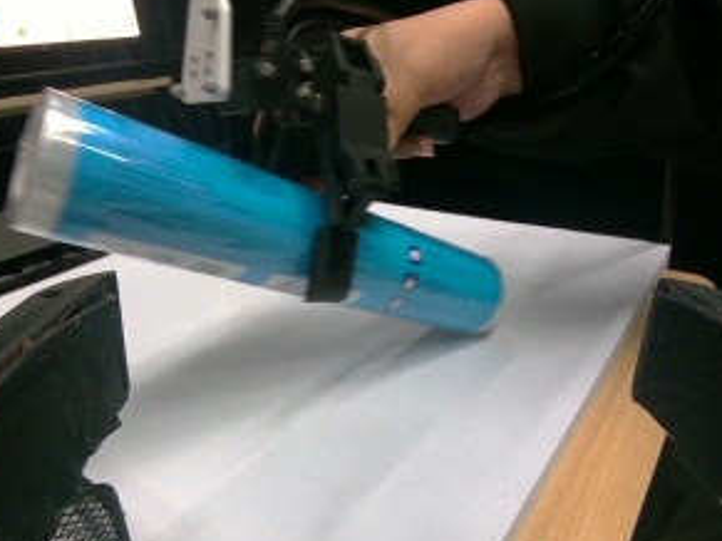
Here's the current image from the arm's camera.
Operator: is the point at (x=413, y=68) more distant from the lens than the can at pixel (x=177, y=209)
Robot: yep
